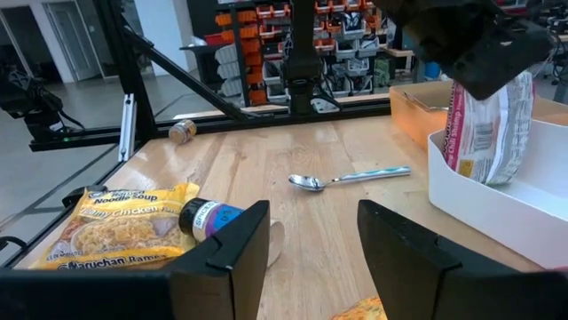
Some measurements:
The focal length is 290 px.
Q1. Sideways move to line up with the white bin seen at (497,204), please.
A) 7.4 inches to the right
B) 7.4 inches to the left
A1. A

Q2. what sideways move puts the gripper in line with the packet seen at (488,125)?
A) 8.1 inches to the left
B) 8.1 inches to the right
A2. B

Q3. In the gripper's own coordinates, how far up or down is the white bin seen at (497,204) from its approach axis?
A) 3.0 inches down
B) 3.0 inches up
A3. A

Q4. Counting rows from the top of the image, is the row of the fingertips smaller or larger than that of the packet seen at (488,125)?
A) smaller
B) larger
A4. B

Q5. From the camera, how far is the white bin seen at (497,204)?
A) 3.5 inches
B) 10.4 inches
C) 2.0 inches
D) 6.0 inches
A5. B

